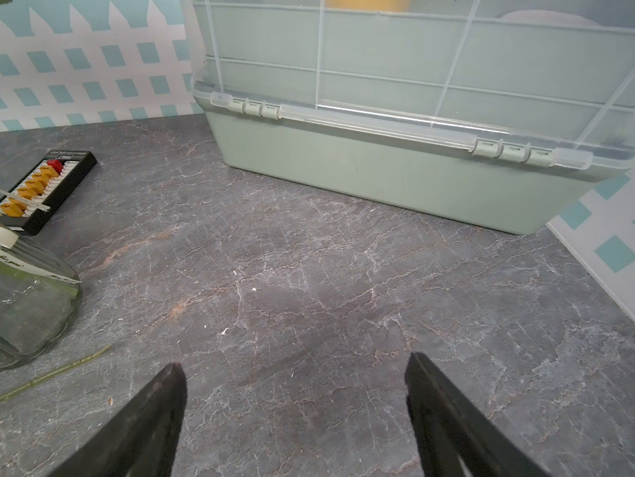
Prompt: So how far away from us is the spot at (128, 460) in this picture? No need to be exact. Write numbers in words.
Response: six centimetres

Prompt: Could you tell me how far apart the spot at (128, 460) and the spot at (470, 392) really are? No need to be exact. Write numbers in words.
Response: twenty-five centimetres

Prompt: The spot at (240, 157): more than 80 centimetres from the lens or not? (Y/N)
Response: N

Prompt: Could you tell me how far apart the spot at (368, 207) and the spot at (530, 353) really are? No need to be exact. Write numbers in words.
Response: twenty centimetres

